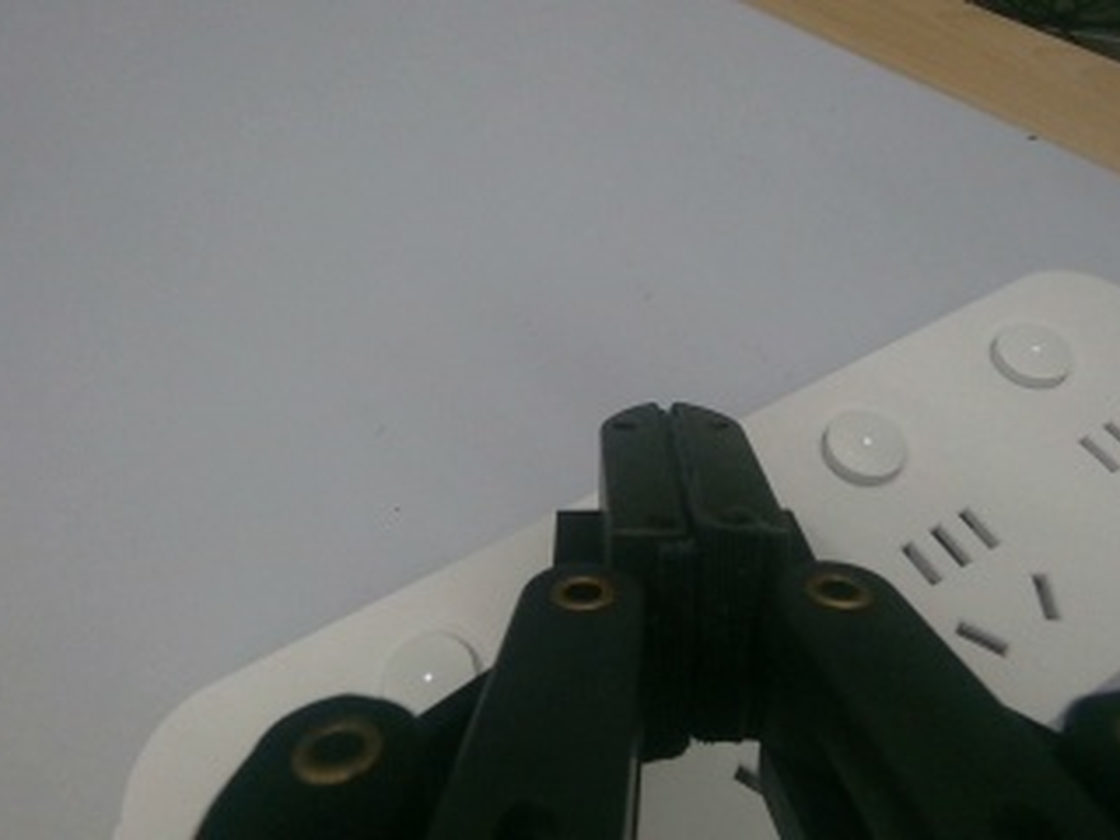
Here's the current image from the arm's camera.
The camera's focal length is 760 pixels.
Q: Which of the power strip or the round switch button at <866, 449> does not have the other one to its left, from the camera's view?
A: The round switch button.
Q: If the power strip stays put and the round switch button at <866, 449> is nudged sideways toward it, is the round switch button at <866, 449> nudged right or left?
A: Right.
